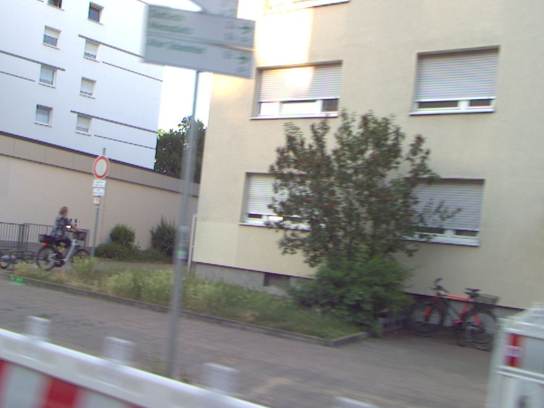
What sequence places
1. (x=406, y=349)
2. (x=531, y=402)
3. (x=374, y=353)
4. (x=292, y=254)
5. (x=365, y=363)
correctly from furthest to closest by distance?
1. (x=292, y=254)
2. (x=406, y=349)
3. (x=374, y=353)
4. (x=365, y=363)
5. (x=531, y=402)

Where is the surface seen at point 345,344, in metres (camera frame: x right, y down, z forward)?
(1.19, 2.23, 9.28)

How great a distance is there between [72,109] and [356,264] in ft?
116

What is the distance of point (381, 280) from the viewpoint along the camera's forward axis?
1079 cm

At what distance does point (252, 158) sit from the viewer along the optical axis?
15.3 meters

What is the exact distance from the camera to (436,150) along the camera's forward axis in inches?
515

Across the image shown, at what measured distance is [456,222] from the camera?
12.9m

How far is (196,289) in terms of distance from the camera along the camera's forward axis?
35.2ft

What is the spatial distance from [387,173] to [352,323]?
14.2 ft

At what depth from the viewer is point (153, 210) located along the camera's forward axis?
29265mm

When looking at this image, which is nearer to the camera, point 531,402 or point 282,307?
point 531,402

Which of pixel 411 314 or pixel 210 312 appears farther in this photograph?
pixel 411 314

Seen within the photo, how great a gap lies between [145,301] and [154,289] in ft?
0.91

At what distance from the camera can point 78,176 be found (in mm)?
24696

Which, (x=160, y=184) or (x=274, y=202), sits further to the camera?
(x=160, y=184)

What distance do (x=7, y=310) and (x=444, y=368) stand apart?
6.78 m

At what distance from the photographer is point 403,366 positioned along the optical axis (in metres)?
8.30

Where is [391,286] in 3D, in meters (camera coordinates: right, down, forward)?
(2.27, 1.53, 11.02)

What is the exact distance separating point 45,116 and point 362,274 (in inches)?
1400

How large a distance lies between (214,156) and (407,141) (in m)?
5.32

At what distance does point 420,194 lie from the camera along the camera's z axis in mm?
13316

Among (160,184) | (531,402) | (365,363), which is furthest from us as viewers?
(160,184)

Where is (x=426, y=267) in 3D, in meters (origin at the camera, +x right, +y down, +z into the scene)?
(3.39, 1.38, 12.87)
